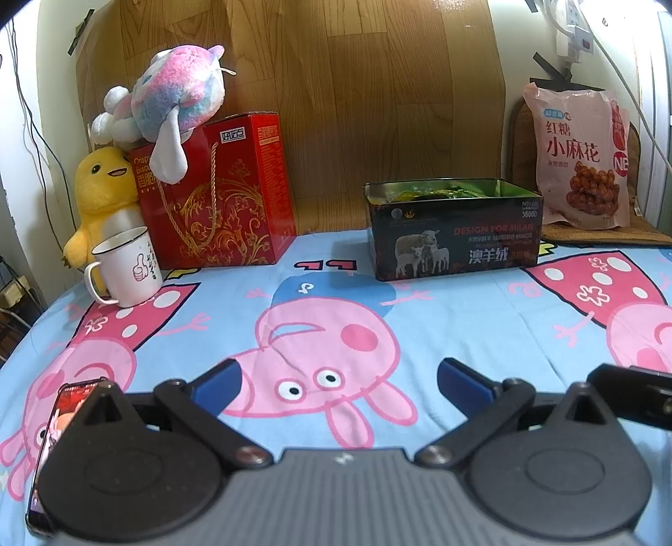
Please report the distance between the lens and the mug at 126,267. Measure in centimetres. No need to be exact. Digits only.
33
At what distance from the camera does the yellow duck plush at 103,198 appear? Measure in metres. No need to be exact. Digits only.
0.33
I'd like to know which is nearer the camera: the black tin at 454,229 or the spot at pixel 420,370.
spot at pixel 420,370
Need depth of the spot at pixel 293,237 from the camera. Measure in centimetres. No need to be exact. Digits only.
48
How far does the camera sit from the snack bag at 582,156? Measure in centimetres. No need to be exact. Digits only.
35
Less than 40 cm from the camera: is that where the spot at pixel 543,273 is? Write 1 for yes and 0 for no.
1
